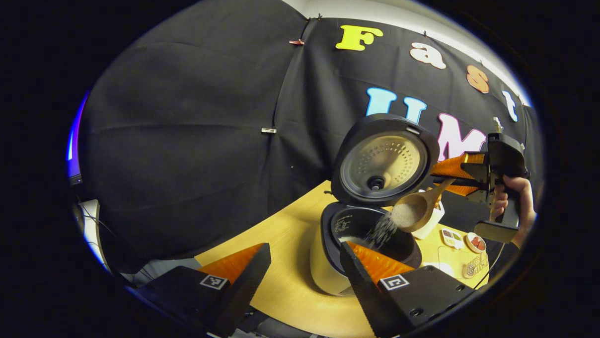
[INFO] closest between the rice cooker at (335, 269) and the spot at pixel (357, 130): rice cooker at (335, 269)
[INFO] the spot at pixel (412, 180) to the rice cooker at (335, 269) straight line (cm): 30.1
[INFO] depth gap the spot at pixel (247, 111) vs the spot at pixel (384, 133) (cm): 49.5
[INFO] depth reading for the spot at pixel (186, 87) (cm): 42.4
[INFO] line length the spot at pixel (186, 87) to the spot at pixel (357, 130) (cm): 64.8
